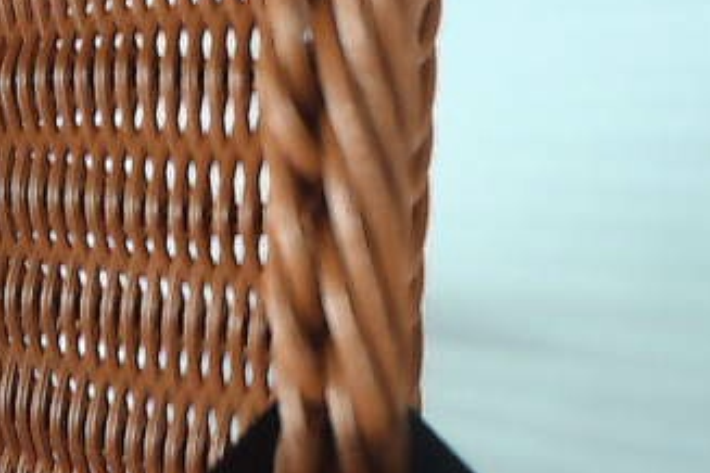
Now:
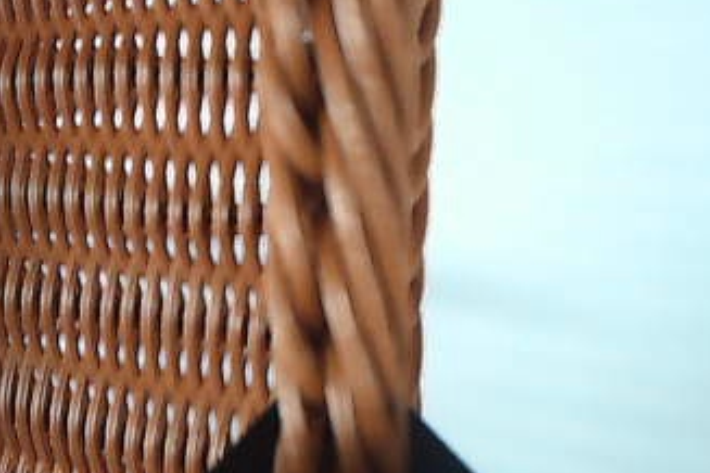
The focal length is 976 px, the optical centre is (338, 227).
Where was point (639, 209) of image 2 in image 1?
[538, 247]
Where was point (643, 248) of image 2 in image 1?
[543, 284]
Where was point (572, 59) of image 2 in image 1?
[471, 106]
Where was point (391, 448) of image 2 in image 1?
on the gripper
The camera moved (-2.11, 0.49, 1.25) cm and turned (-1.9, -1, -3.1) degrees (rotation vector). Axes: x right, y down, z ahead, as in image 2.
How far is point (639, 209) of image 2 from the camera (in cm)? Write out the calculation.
Match in image 1: (538, 247)
Lens distortion: small
With the camera's turn undone = (538, 247) rotated by (1.9, 1, 3.1) degrees = (555, 226)
Parallax in x = 555 - 639 = -84 px
Pixels from centre = 555 - 338 = 217 px
Depth = (focal length × move right - pixels from centre × move ahead) / parallax = (976 × (-2.11) - 217 × 1.25) / (-84) = (-2059.36 - 271.25) / (-84) = -2330.61 / (-84) = 27.7 cm
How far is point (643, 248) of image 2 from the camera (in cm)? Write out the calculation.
Match in image 1: (543, 284)
Lens distortion: small
With the camera's turn undone = (543, 284) rotated by (1.9, 1, 3.1) degrees = (558, 263)
Parallax in x = 558 - 643 = -85 px
Pixels from centre = 558 - 338 = 220 px
Depth = (focal length × move right - pixels from centre × move ahead) / parallax = (976 × (-2.11) - 220 × 1.25) / (-85) = (-2059.36 - 275) / (-85) = -2334.36 / (-85) = 27.5 cm
